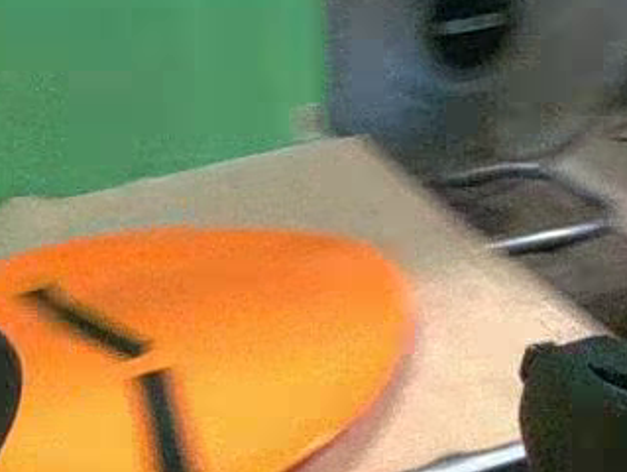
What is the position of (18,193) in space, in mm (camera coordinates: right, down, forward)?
(-200, -29, 527)

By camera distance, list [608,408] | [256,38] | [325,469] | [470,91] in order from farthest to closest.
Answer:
1. [470,91]
2. [256,38]
3. [325,469]
4. [608,408]

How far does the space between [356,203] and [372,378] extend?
18.4 cm

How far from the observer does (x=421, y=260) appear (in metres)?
0.43

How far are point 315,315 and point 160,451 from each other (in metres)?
0.11

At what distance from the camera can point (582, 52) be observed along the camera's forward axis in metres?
0.95

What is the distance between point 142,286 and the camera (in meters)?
0.41

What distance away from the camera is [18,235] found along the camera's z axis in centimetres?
48.6

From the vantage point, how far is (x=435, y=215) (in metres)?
0.48

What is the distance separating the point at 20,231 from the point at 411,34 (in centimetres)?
51.5

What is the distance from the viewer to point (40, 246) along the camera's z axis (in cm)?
47.1

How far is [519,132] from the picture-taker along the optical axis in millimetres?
983

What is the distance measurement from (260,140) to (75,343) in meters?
0.25

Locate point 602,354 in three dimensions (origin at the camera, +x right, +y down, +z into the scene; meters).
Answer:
(0.031, 0.013, 0.092)

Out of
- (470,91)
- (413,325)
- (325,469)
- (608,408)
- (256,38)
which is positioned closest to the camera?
(608,408)

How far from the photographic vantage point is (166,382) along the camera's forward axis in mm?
344

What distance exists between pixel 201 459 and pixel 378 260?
15.0 centimetres

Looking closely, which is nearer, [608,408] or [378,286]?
[608,408]

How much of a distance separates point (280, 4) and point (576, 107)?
536mm

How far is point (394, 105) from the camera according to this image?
904mm

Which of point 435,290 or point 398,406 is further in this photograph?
point 435,290

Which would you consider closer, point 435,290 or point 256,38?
point 435,290

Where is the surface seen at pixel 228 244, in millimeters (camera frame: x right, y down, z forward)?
(-47, 5, 445)
